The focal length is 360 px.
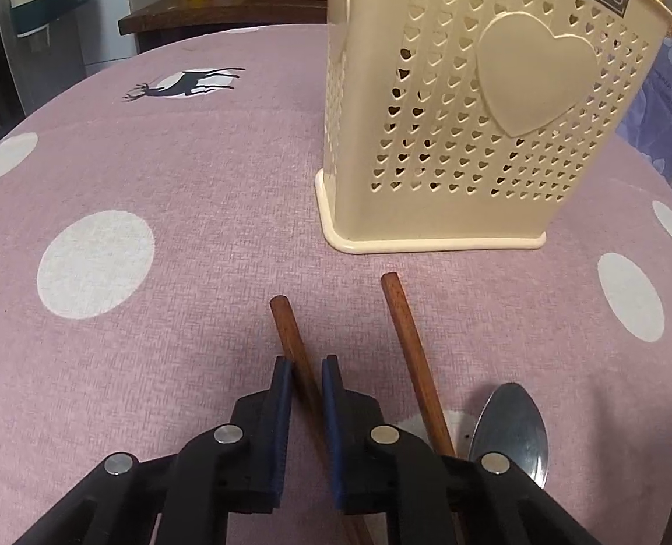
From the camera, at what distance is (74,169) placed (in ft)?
0.62

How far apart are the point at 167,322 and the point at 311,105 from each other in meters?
0.20

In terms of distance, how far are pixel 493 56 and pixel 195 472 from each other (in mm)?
139

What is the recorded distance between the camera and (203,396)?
0.391 feet

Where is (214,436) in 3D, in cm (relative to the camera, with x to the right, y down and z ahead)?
(-2.8, 3.9, 7.4)

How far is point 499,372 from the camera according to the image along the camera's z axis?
138 mm

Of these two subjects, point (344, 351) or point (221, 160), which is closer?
point (344, 351)

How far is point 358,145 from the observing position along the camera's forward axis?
122mm

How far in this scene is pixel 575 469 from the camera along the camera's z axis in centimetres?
11.1

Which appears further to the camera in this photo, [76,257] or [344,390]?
[76,257]

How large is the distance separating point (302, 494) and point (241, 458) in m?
0.05

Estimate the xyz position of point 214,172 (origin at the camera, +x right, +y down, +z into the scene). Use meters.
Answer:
(-0.070, -0.059, 0.194)

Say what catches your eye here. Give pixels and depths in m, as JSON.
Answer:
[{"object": "brown chopstick", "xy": [286, 328], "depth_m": 0.138}, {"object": "pink dotted tablecloth", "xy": [190, 165], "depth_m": 0.196}, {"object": "metal spoon", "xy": [510, 433], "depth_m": 0.101}, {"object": "cream perforated utensil holder", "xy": [470, 107], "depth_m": 0.109}]

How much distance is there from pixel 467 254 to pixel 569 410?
0.307ft

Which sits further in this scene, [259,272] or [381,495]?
[259,272]

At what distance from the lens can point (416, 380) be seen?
0.424ft

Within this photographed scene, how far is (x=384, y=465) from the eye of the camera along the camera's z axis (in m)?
0.07

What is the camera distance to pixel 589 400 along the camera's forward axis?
13.1 centimetres
